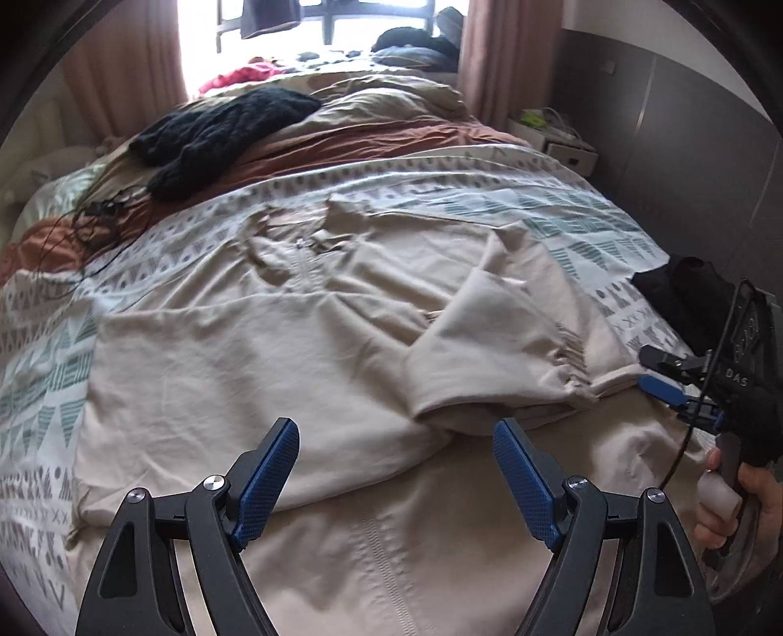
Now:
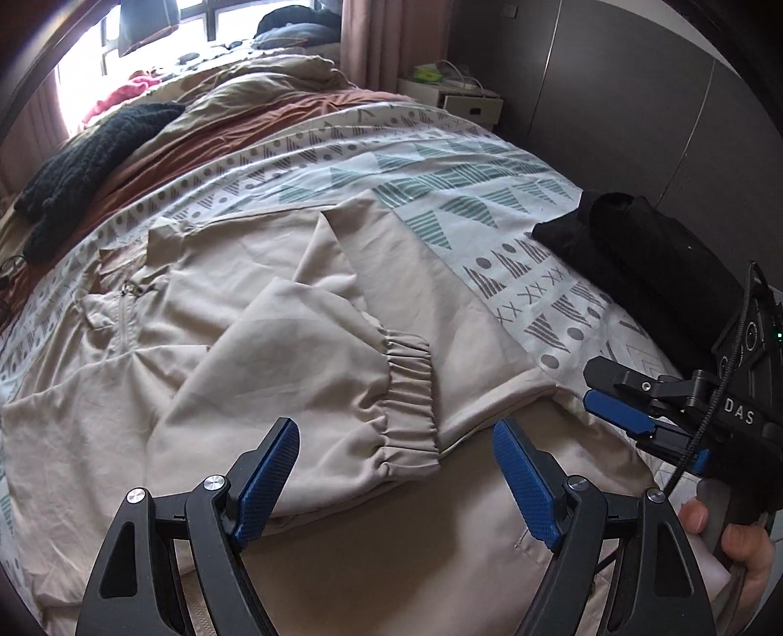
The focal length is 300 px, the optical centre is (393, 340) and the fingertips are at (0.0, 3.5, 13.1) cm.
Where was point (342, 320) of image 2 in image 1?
[533, 306]
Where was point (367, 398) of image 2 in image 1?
[557, 353]
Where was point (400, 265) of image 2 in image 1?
[551, 282]
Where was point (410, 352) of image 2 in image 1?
[572, 335]
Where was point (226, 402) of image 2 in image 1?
[477, 334]
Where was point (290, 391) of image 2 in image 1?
[512, 339]
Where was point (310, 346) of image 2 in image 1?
[521, 314]
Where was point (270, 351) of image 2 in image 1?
[499, 310]
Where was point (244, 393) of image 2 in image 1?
[487, 332]
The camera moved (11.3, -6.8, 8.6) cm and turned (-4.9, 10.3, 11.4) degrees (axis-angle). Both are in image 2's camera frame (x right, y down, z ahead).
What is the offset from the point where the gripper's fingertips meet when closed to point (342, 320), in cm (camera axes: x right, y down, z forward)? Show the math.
In image 1: (533, 306)
Lens distortion: too large to triangulate
Depth by eye ≈ 20.8 cm
Right of the camera = (x − centre x) × depth / focal length = (342 − 393) × 20.8 / 300 = -3.5 cm
Down from the camera = (y − centre y) × depth / focal length = (320 − 340) × 20.8 / 300 = -1.4 cm
Offset = (right, down, depth) − fingertips = (-3.5, -1.4, 20.8) − (0.0, 3.5, 13.1) = (-3.5, -4.9, 7.7) cm
Between the fingers? no
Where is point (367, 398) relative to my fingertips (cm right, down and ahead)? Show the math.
In image 1: (557, 353)
Lens distortion: too large to triangulate
Depth by eye ≈ 18.1 cm
Right of the camera = (x − centre x) × depth / focal length = (367 − 393) × 18.1 / 300 = -1.6 cm
Down from the camera = (y − centre y) × depth / focal length = (398 − 340) × 18.1 / 300 = 3.5 cm
Offset = (right, down, depth) − fingertips = (-1.6, 3.5, 18.1) − (0.0, 3.5, 13.1) = (-1.6, 0.0, 5.0) cm
Between the fingers? no
